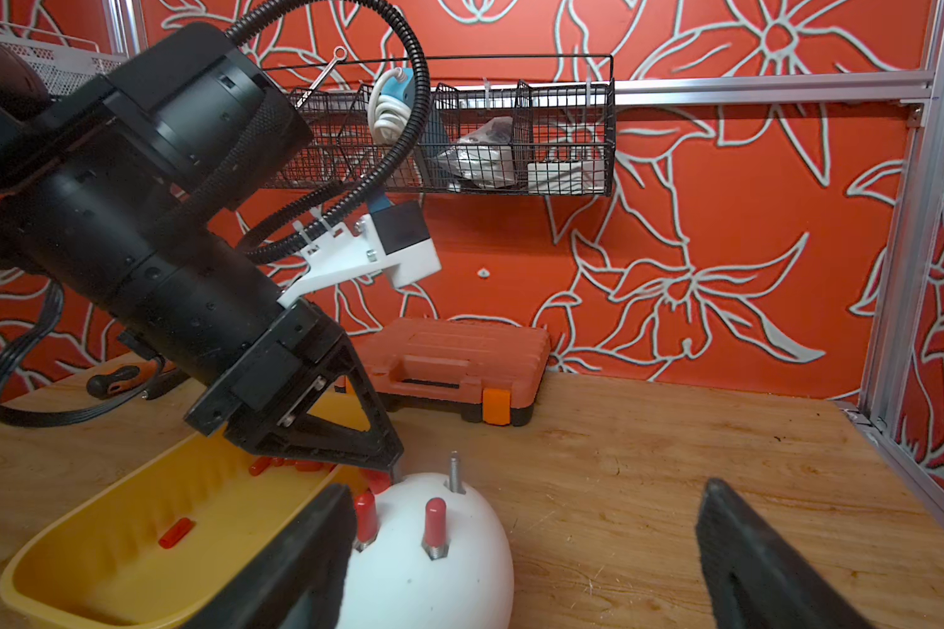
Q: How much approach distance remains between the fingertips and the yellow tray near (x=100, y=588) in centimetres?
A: approx. 11.8 cm
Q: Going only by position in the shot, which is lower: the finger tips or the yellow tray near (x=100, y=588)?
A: the yellow tray near (x=100, y=588)
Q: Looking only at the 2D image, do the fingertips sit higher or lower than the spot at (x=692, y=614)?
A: higher
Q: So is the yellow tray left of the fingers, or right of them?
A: left
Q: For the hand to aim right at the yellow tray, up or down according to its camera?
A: down
